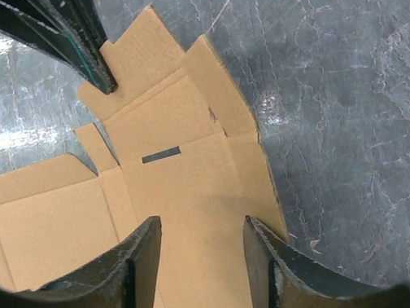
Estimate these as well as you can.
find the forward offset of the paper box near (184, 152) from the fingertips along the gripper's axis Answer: ~1.8 inches.
